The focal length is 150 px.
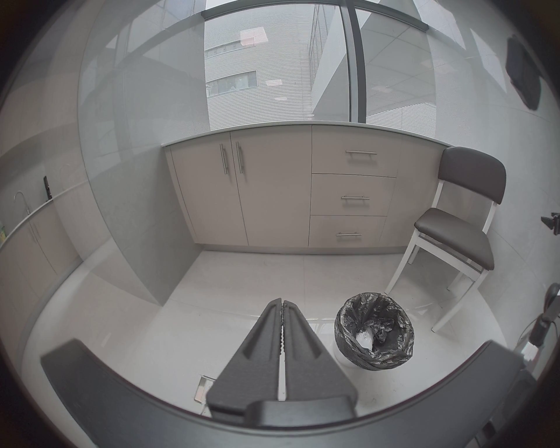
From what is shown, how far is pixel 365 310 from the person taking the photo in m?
0.42

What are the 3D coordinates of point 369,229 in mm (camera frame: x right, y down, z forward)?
(532, 32, 807)

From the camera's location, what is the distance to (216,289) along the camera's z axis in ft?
2.60

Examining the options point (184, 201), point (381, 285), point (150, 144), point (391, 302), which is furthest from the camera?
point (184, 201)

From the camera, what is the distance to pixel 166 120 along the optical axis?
0.62 meters

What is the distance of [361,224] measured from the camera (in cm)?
79.4

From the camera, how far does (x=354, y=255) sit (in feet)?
3.21

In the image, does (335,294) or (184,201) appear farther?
(184,201)

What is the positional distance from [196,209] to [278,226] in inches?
20.25

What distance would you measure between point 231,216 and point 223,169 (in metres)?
0.28

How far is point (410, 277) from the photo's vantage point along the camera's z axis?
0.73 metres

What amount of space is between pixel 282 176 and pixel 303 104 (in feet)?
2.40

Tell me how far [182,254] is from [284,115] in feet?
4.09

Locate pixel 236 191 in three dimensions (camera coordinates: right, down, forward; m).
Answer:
(-0.229, -0.173, 0.769)

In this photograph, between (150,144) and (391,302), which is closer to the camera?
(391,302)

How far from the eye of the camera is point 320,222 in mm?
815

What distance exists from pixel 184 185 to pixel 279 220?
0.59 metres

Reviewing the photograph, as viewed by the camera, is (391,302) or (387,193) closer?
(391,302)

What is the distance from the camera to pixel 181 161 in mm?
700

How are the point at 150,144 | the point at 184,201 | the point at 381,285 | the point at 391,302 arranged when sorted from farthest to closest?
the point at 184,201
the point at 381,285
the point at 150,144
the point at 391,302

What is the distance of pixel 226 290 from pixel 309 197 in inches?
26.96

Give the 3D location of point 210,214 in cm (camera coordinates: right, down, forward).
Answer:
(-41.9, -5.9, 86.0)

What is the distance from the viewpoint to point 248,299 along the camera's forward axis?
2.414 ft
